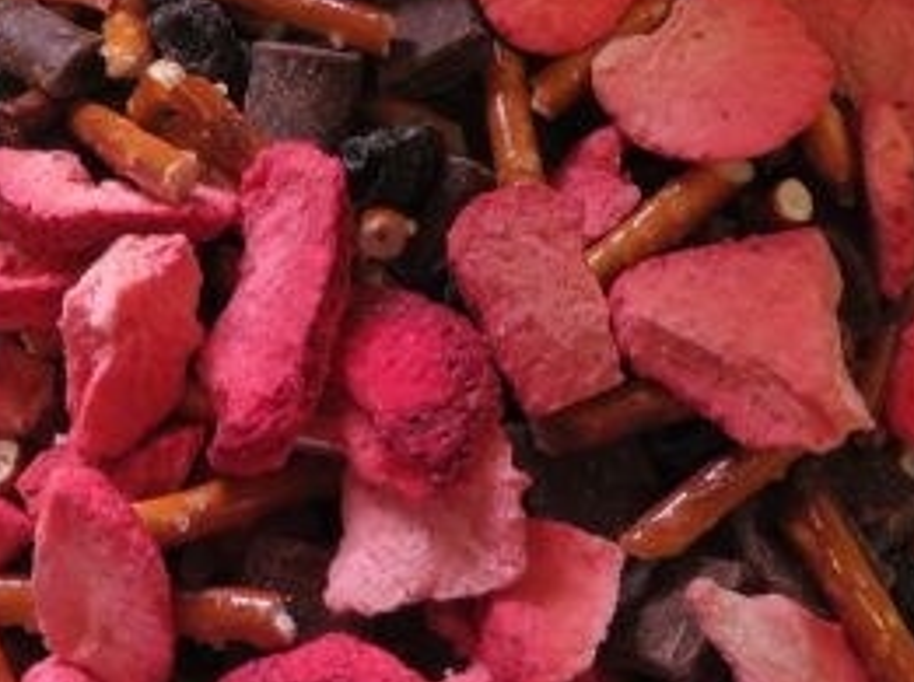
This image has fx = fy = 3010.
The longest side of the pink strawberry piece seen at [278, 309] is approximately 0.037m.
Measured from the camera, the dark chocolate chunk seen at [33, 43] is 0.356m away.
In the real scene, the dark chocolate chunk seen at [33, 43] and the pink strawberry piece seen at [278, 309] are separated by 0.050m, point to point.
